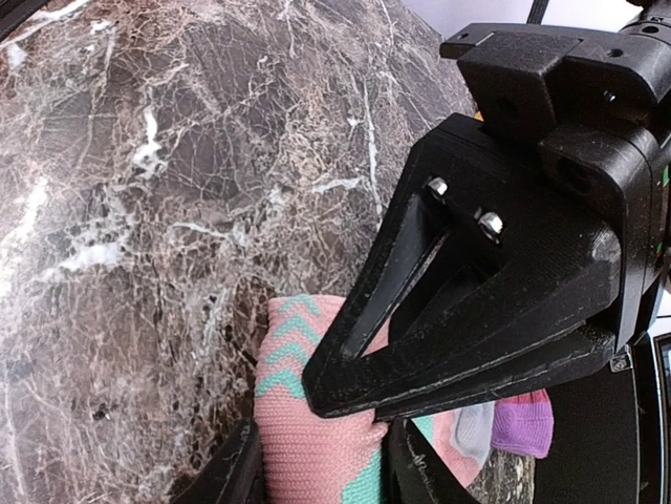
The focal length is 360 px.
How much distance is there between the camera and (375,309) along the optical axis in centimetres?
9.2

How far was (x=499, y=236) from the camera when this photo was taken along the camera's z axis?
0.07 metres

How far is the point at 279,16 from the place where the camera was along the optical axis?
19.6cm

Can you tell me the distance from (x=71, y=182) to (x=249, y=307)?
7.3 cm

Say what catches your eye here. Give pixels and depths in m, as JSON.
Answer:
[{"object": "salmon-pink sock", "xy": [305, 453], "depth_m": 0.080}]

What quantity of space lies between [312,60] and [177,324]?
17.1 cm

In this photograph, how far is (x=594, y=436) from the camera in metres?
0.17

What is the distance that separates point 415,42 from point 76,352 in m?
0.39

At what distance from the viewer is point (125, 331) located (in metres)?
0.09

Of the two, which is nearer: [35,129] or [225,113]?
[35,129]

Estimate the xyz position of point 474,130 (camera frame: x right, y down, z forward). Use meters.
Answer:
(0.040, -0.033, 0.088)

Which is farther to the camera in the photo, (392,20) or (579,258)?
(392,20)

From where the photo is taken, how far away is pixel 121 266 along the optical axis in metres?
0.10

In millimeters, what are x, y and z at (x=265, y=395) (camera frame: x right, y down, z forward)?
(-16, 39, 93)

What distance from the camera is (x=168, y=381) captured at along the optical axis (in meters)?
0.09

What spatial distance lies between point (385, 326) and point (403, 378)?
23mm

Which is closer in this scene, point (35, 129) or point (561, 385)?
point (35, 129)

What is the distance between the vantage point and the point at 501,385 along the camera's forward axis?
0.08 m
